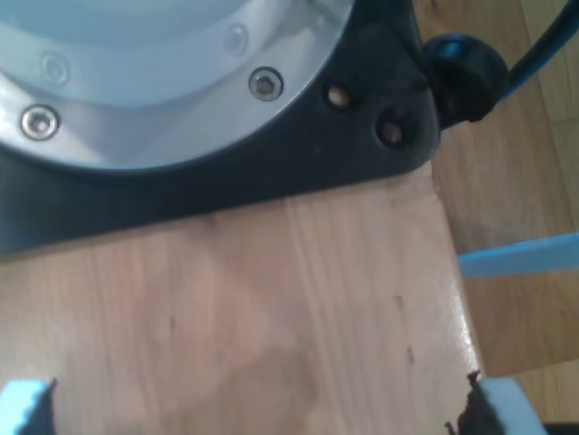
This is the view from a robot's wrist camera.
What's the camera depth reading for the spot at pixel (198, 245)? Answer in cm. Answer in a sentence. The spot at pixel (198, 245) appears at a camera distance of 18.2 centimetres.
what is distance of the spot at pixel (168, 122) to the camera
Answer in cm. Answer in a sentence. The distance between the camera and the spot at pixel (168, 122) comes out to 15.1 centimetres.
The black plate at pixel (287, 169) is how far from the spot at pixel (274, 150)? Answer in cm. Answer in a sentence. The spot at pixel (274, 150) and the black plate at pixel (287, 169) are 1.4 centimetres apart.
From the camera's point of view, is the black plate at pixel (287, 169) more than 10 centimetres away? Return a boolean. true
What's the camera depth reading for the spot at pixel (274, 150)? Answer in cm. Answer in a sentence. The estimated depth of the spot at pixel (274, 150) from the camera is 17.0 centimetres.
